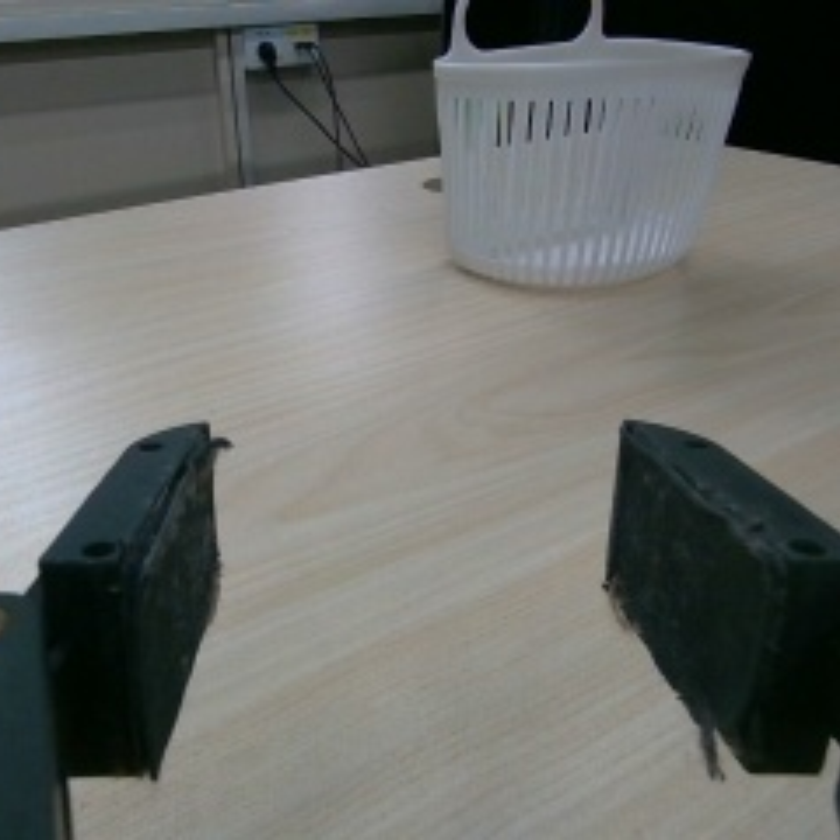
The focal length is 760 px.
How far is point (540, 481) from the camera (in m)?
0.225
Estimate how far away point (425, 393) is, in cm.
27.1
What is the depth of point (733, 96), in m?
0.329
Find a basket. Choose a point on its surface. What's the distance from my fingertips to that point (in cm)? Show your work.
Where the fingertips would meet: pixel (418, 470), depth ≈ 11.4 cm
Basket: pixel (582, 120), depth ≈ 30.8 cm
Ahead = object depth - fingertip depth = 30.8 - 11.4 = 19.4 cm
Right of the fingertips ≈ 8.4 cm
Down from the fingertips ≈ -12.9 cm
Straight-line distance = sqrt(ahead^2 + right^2 + down^2) = sqrt(19.4^2 + 8.4^2 + (-12.9)^2) = 24.8 cm
